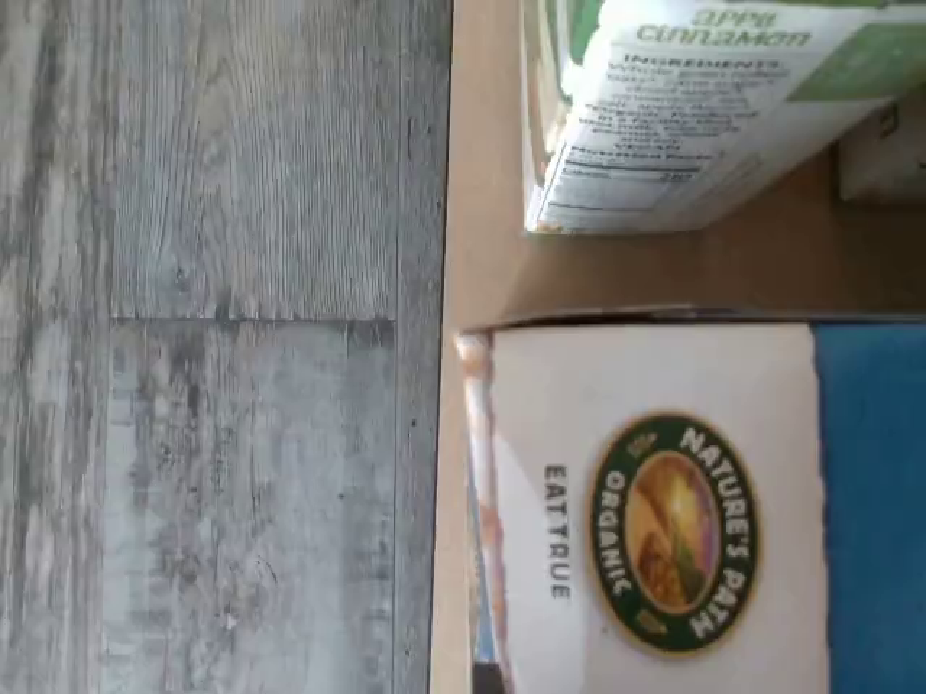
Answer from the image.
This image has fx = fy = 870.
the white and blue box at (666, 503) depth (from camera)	11.1 centimeters
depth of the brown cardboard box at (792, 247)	31.2 centimeters
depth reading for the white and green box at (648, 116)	17.0 centimeters
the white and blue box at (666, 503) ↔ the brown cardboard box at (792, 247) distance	22.7 centimeters
